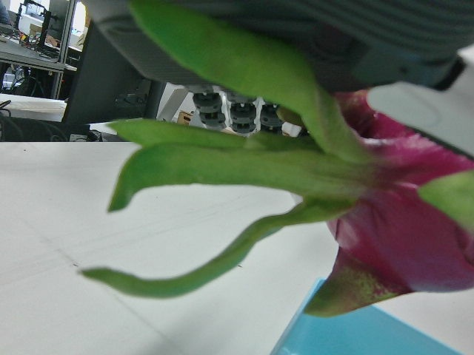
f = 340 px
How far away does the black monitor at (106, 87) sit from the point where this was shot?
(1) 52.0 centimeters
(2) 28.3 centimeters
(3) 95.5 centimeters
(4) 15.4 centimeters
3
